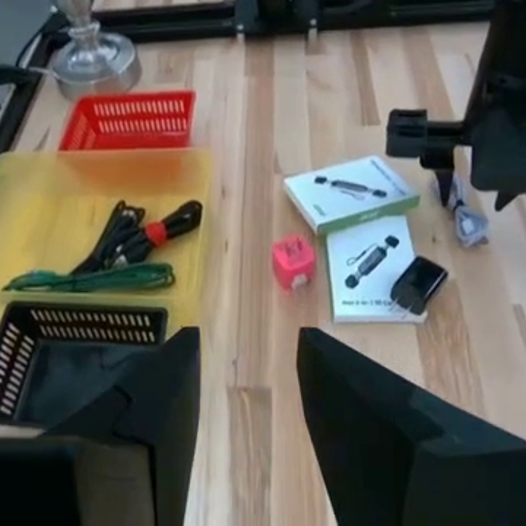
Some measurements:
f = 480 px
### If the photo were rotated a quarter turn clockwise, would the black charger end up nearer the bottom or top?
bottom

### Told to pick the object farther left in the photo, which should the robot choose: the black charger or the pink-red plug cube @ column 291, row 250?
the pink-red plug cube

